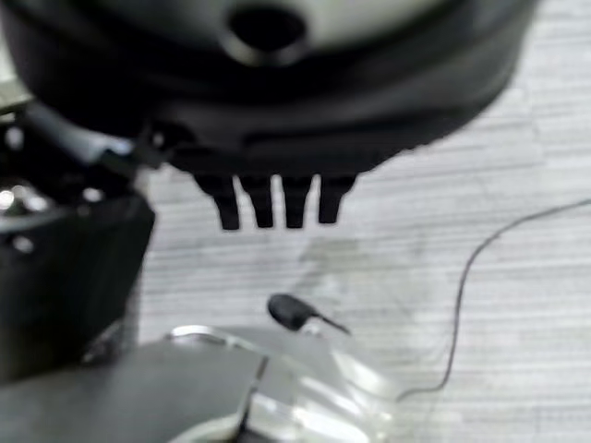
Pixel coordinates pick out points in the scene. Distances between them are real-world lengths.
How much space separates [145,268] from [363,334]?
0.49m

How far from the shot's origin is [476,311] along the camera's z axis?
0.52 m

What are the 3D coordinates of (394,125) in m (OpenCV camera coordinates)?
(0.022, -0.023, 0.061)

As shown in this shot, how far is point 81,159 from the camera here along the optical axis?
0.08 m

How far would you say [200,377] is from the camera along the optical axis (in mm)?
101

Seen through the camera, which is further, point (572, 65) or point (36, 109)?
point (572, 65)

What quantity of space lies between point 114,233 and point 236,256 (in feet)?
1.73

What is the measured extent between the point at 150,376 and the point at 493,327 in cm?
59.7

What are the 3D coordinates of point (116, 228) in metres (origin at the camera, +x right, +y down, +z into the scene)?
(-0.050, -0.001, 0.078)

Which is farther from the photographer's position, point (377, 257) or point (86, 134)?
point (377, 257)

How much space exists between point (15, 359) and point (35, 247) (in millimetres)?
40

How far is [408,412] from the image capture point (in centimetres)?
49.9

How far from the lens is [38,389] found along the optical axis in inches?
2.95

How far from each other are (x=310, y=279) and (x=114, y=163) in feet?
1.66

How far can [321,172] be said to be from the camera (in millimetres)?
80

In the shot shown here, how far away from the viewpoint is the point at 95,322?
79 mm

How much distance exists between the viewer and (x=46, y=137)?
0.07 meters

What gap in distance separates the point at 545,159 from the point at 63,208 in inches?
28.68

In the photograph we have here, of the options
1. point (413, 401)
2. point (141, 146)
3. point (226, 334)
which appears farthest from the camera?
point (413, 401)

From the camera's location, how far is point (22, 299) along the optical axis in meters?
0.07

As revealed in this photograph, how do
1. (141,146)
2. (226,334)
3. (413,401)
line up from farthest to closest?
(413,401) → (226,334) → (141,146)

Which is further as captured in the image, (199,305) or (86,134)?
(199,305)

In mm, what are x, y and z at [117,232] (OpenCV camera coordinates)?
(-50, 0, 79)
